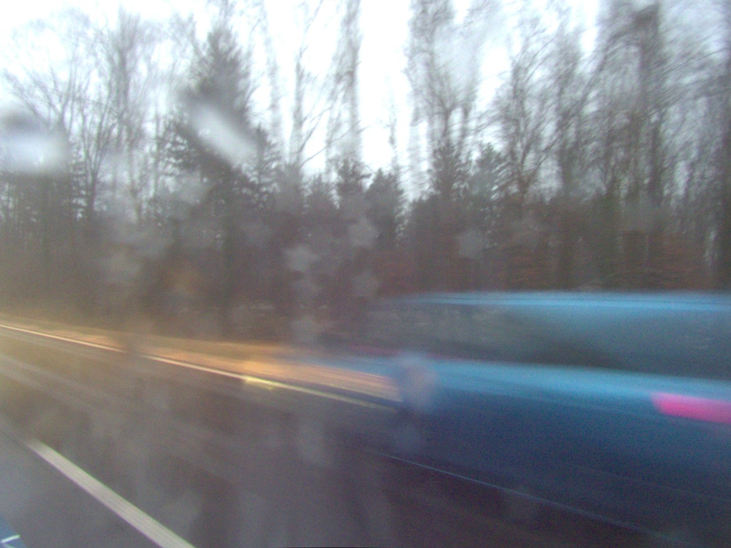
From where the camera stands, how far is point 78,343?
1175 centimetres

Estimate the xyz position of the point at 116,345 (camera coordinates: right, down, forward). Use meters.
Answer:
(-6.57, 1.84, 11.62)

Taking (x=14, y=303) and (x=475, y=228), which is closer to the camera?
(x=475, y=228)

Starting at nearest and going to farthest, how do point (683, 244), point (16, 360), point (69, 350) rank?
point (16, 360) < point (69, 350) < point (683, 244)

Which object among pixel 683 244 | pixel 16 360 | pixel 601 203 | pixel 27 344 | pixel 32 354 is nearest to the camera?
pixel 16 360

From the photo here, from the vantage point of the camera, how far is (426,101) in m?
1.61

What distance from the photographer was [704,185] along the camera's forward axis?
2845 centimetres

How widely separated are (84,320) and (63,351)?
20707 millimetres

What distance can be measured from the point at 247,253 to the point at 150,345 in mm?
8239

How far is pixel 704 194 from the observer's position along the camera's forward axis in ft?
92.9

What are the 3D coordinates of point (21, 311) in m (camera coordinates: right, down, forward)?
(-24.12, 2.56, 30.36)

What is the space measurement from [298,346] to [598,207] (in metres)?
13.9

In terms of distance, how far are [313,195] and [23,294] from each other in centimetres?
3326

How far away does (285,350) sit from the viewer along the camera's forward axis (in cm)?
1556

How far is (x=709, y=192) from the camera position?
92.8ft

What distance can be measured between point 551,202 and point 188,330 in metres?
14.1

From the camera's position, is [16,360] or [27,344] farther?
[27,344]

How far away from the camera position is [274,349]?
15.5 m

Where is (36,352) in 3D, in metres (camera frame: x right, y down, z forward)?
(-7.35, 1.71, 9.70)

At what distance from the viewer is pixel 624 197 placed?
13.6 m

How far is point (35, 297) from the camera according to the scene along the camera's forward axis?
3769 centimetres

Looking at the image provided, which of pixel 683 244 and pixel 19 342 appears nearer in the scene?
pixel 19 342

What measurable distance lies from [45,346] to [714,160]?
3929 centimetres
